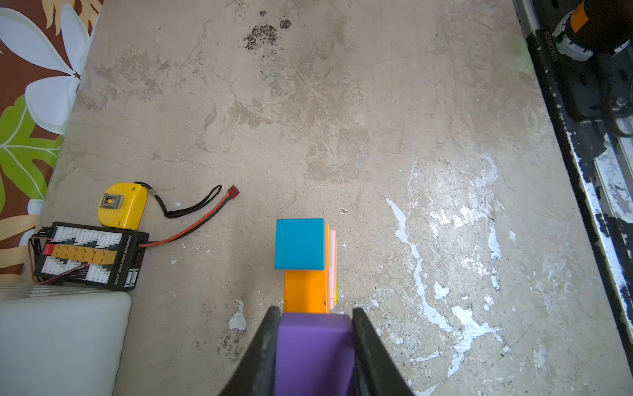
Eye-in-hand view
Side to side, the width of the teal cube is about 3.0 cm.
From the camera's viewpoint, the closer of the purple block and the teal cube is the purple block.
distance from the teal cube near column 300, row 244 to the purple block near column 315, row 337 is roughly 5.4 cm
